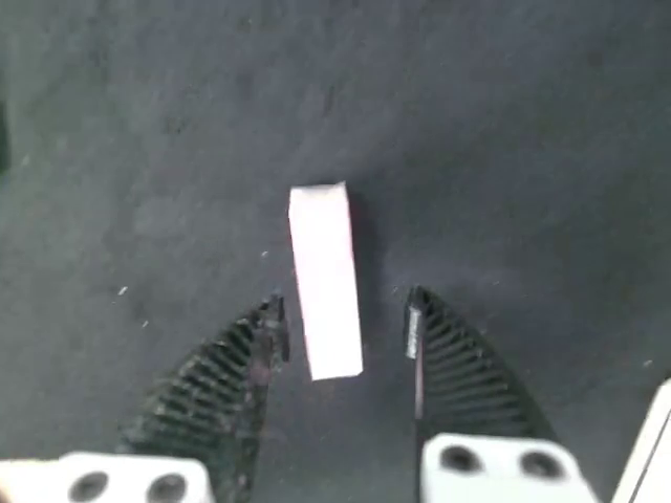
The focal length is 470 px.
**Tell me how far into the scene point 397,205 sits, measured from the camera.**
5.8 inches

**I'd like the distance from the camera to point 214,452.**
3.2 inches

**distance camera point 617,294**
6.3 inches

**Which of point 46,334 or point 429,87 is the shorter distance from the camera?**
point 429,87

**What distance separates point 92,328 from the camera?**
6.4 inches

